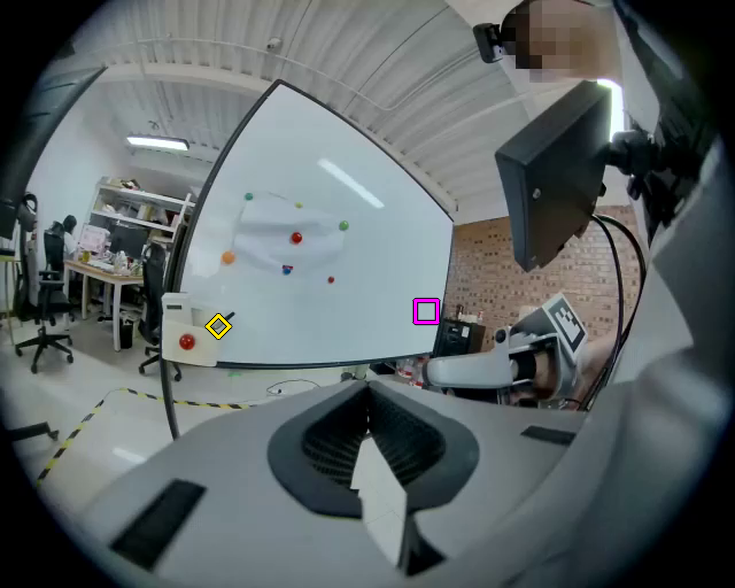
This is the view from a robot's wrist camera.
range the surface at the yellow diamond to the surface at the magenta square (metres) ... 0.969
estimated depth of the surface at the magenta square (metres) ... 0.999
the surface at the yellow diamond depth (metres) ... 0.307
